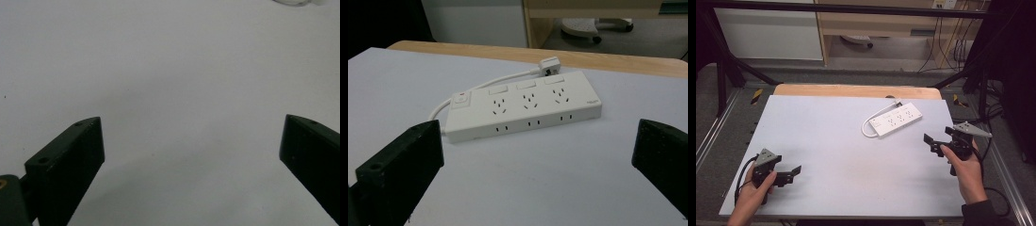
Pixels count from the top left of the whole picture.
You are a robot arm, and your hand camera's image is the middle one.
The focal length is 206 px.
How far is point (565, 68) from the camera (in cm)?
38.3
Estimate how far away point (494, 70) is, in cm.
41.6
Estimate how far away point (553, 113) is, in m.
0.270
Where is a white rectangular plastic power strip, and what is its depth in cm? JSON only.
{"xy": [525, 110], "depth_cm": 27.9}
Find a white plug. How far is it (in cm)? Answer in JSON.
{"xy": [549, 64], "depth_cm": 34.2}
